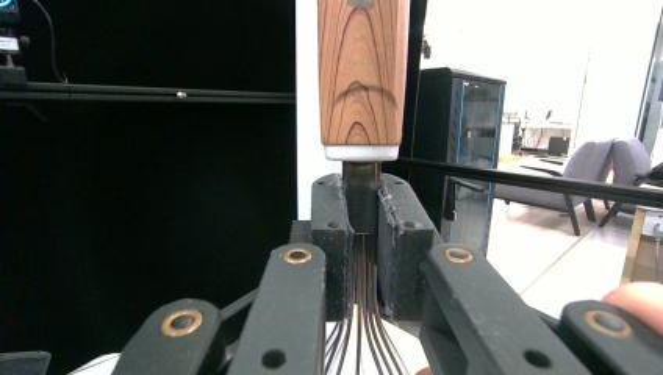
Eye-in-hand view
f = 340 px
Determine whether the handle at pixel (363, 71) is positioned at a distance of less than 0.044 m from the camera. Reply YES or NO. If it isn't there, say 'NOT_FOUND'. NO
